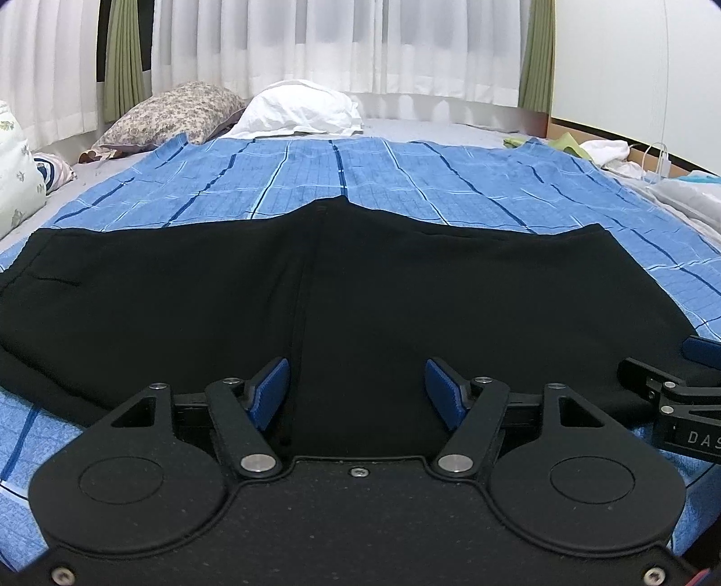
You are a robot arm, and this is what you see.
Say the depth of the white pillow located at column 302, row 108. Report lengths in cm.
About 99.7 cm
Give the depth of the point at column 445, row 52 relative to the camera. Report lengths in cm.
About 138.8 cm
What's the distance from my viewpoint to the blue checked blanket located at column 406, row 180 in cm?
About 47.9 cm
How far is the floral pillow located at column 167, row 113 from me, looking through this camera in cm?
About 90.5 cm
Which is nearer in depth, the point at column 441, row 114 or the point at column 474, row 185?
The point at column 474, row 185
Less than 55 cm between the lens and the point at column 499, row 249?
Yes
How long would a straight line from the floral pillow located at column 167, row 113 to the point at column 474, row 185 be in cm?
About 102.0 cm
